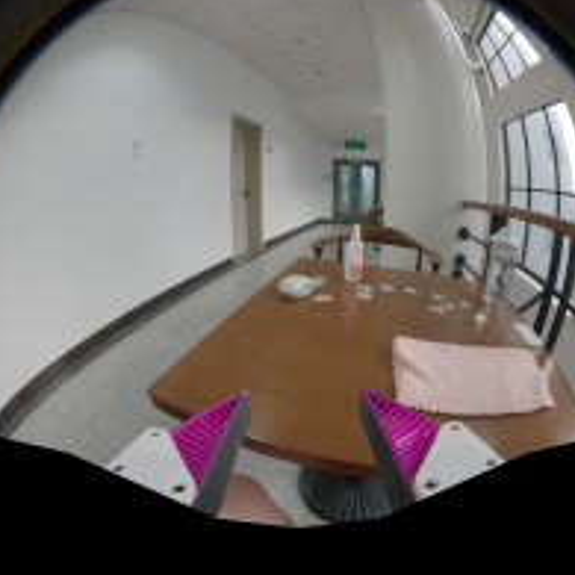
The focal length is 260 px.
Q: Work out how far the white bottle at [352, 258] is from point [461, 275]. Round it.
A: ~126 centimeters
Q: Find a pink towel and give the pixel.
A: [470, 375]
Q: At what distance from the camera does point [272, 243] appear? Round it.
A: 459 centimeters, roughly.
Q: Find a door and give the pixel.
A: [249, 187]
Q: Is point [246, 358] more than 29 centimeters from where the picture was taken? Reply YES or NO.
A: YES
